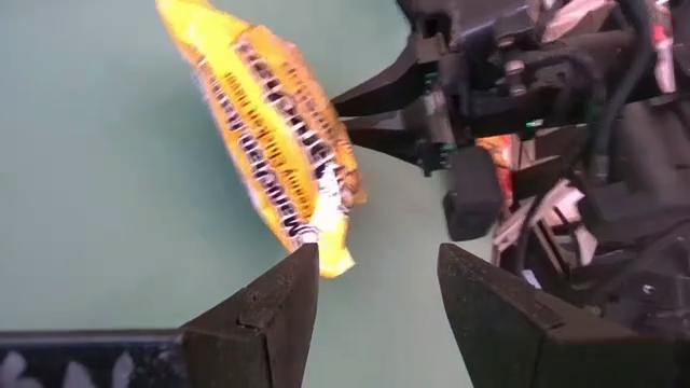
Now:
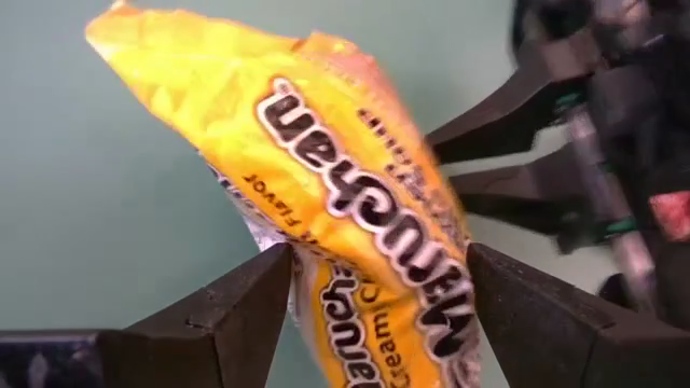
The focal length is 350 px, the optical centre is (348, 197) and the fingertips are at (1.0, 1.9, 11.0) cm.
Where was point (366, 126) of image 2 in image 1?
[286, 70]
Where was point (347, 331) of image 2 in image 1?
[276, 190]
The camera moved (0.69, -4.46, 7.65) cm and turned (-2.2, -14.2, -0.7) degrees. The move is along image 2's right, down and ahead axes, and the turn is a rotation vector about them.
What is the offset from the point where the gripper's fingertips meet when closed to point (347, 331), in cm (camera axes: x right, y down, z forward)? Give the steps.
In image 1: (276, 190)
Lens distortion: small
With the camera's turn undone = (276, 190) rotated by (2.2, 14.2, 0.7) degrees = (364, 176)
Disparity in y = 176 − 331 = -155 px
Pixels from centre = 176 − 197 = -21 px
Depth = (focal length × move down − pixels from centre × move ahead) / disparity = (350 × (-4.46) − (-21) × 7.65) / (-155) = (-1561 − (-160.65)) / (-155) = -1400.35 / (-155) = 9.0 cm
Right of the camera = (x − centre x) × depth / focal length = (347 − 348) × 9.0 / 350 = 0.0 cm
Down from the camera = (y − centre y) × depth / focal length = (331 − 197) × 9.0 / 350 = 3.4 cm
From the fingertips = (right, down, depth) − fingertips = (0.0, 3.4, 9.0) − (1.0, 1.9, 11.0) = (-1.0, 1.5, -2.0) cm
Between the fingers? yes
